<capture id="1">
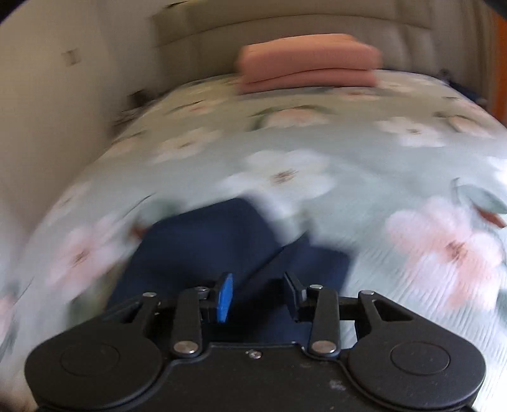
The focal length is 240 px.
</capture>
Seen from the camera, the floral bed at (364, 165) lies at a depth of 41.3 centimeters.
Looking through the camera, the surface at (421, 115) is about 58.1 centimeters away.
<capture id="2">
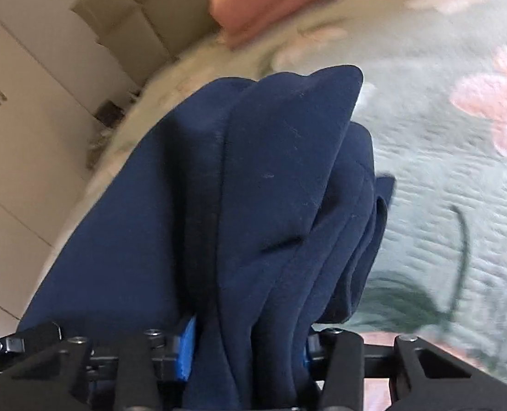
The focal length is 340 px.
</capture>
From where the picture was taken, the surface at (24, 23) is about 154.1 centimeters away.
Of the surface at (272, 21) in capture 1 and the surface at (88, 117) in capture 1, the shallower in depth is the surface at (272, 21) in capture 1.
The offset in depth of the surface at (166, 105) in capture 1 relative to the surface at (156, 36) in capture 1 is -14.9 centimeters.
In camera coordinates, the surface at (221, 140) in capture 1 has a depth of 57.1 centimeters.
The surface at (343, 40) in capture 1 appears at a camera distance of 84.0 centimeters.
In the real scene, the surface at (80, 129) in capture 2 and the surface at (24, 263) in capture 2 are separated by 97.6 centimeters, point to point.
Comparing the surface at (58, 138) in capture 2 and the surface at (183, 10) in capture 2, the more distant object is the surface at (58, 138) in capture 2.
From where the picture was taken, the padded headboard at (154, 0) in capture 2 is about 136.5 centimeters away.
